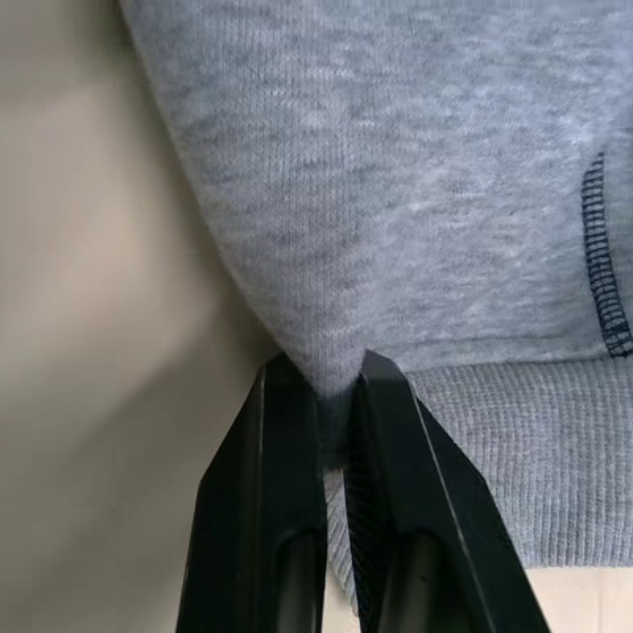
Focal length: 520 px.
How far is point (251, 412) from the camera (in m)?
0.066
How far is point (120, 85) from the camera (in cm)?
7.7
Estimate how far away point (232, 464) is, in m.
0.064
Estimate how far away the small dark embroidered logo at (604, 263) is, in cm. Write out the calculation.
True size ≈ 3.9 cm
Edge pixels: (588, 171), (620, 355)
Size in pixels = √((620 - 588)² + (355 - 171)²) = 187 px
Distance from the camera = focal length · true size / size in pixels = 520 · 3.9 / 187 = 10.8 cm
